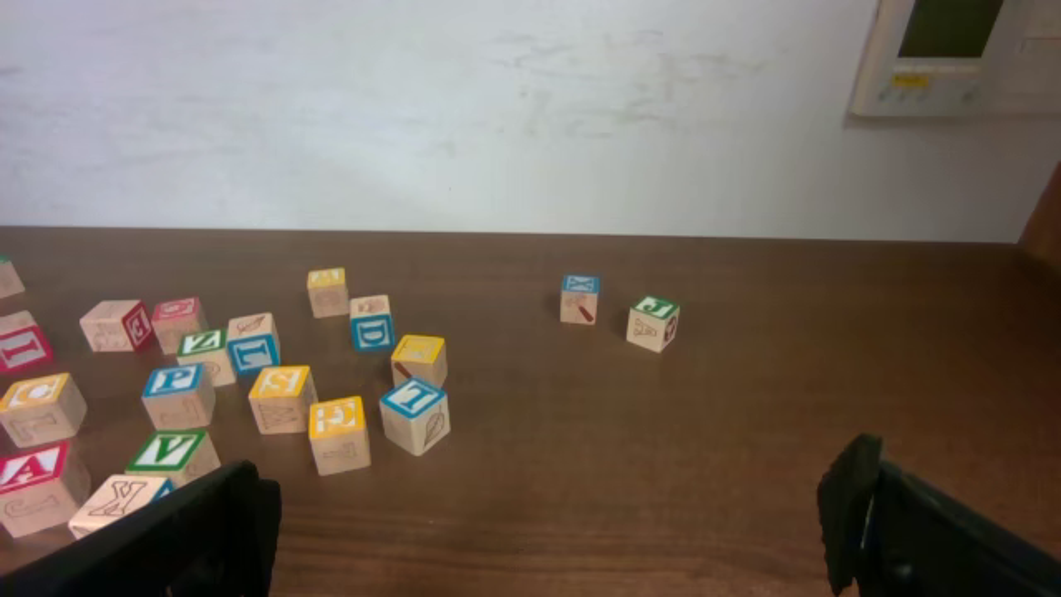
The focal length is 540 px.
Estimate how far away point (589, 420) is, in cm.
35.9
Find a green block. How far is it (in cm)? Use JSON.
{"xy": [168, 450], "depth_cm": 29.2}
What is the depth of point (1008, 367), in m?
0.42
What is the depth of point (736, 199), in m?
0.61
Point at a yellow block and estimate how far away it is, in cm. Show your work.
Position in the image: (337, 415)
Edge pixels: (310, 422), (362, 412)
Size in pixels = √((362 − 310)² + (422 − 412)²) = 53 px
Real size ≈ 2.9 cm
Distance from the camera = focal length × real size ÷ size in pixels = 540 × 2.9 ÷ 53 = 29.5 cm
